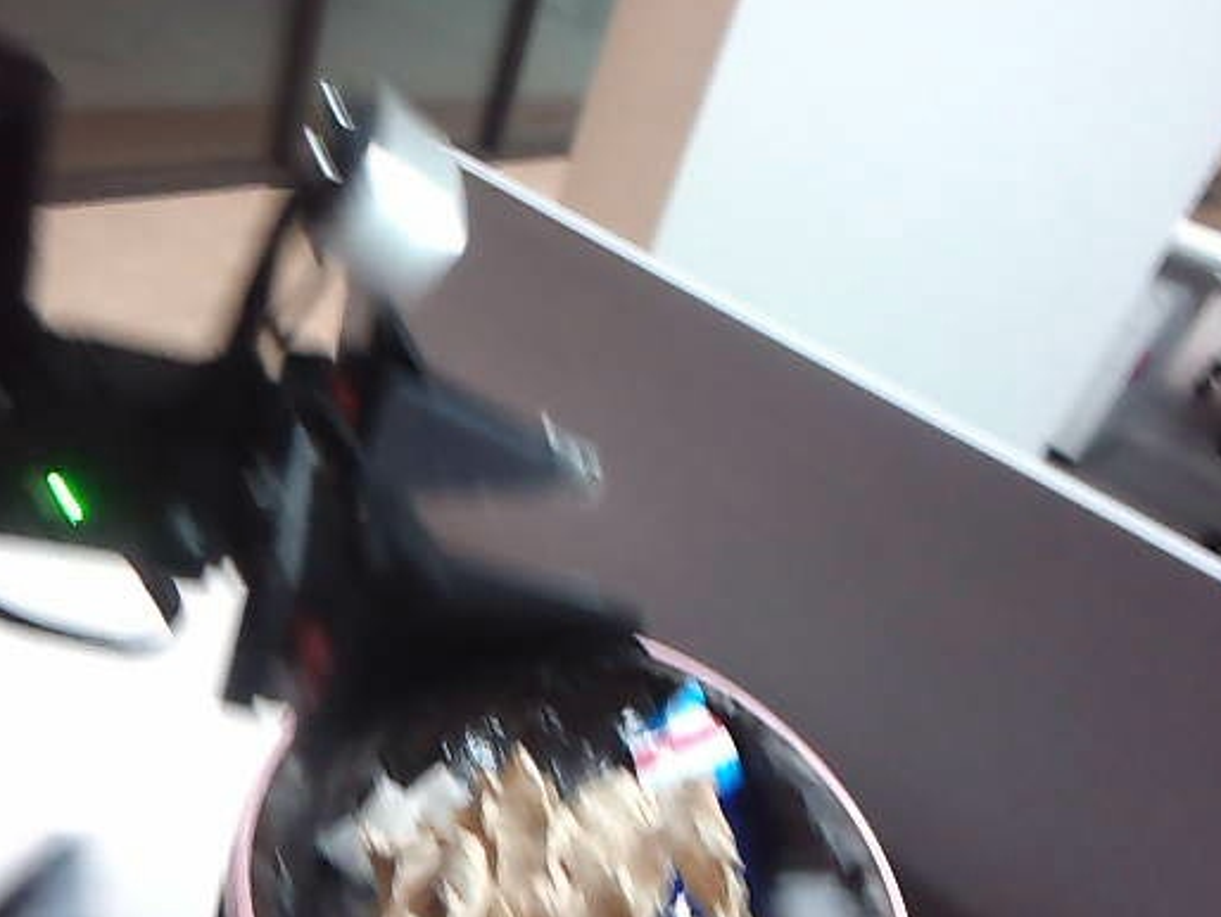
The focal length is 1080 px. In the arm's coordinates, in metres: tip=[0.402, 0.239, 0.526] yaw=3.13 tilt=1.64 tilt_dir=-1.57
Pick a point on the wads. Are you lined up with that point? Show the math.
Wads: pixel (535, 861)
Spot straight below the gripper: below the image
Error right in the image ≈ 0.054 m
Error up in the image ≈ 0.193 m
Image right, in the arm's axes = (cos(yaw), sin(yaw)) = (cos(3.13), sin(3.13)) = (-1.000, 0.012)
Image up, in the arm's axes = (-sin(yaw), cos(yaw)) = (-0.012, -1.000)
Move = error right × image right + error up × image up = 0.054 × (-1.000, 0.012) + 0.193 × (-0.012, -1.000) = (-0.056, -0.192) m
New position = tip + move = (0.402, 0.239) + (-0.056, -0.192) = (0.346, 0.047) m
Length of the move = √((-0.056)² + (-0.192)²) = 0.200 m
Lined up (within 0.02 m)? 0.200 ≥ 0.02, so no
